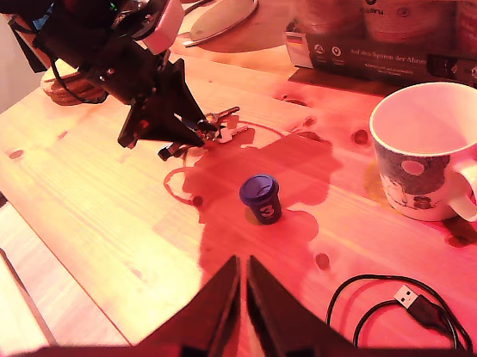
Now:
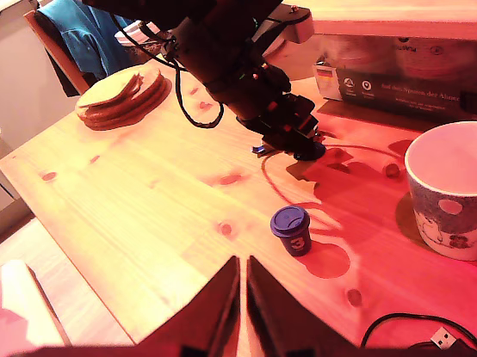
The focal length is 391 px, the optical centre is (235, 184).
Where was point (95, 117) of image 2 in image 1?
[61, 92]
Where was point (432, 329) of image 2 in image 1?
[396, 288]
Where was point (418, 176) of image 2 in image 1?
[382, 139]
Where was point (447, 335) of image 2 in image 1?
[409, 293]
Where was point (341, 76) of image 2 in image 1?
[311, 42]
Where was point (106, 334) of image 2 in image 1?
[86, 313]
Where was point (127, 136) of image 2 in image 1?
[96, 110]
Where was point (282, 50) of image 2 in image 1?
[254, 17]
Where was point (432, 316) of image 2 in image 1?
[397, 276]
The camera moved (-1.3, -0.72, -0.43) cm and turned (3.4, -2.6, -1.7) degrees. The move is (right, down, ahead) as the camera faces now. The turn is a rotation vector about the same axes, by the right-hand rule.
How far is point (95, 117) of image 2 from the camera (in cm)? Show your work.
Same point in image 1: (61, 92)
Lens distortion: small
Without the rotation = (61, 92) rotated by (-3.4, 2.6, 1.7) degrees = (86, 113)
Shift in x = 86 - 95 = -9 px, too small to triangulate
Depth ≈ 74.0 cm
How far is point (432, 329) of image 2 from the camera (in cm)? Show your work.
Same point in image 1: (396, 288)
Lens distortion: small
Without the rotation = (396, 288) rotated by (-3.4, 2.6, 1.7) degrees = (417, 321)
Shift in x = 417 - 432 = -15 px
Pixels from centre = 417 - 235 = 182 px
Depth = (focal length · move right - pixels from centre · move ahead) / shift = (391 · (-1.3) - 182 · (-0.43)) / (-15) = (-508.3 - (-78.26)) / (-15) = -430.04 / (-15) = 28.7 cm
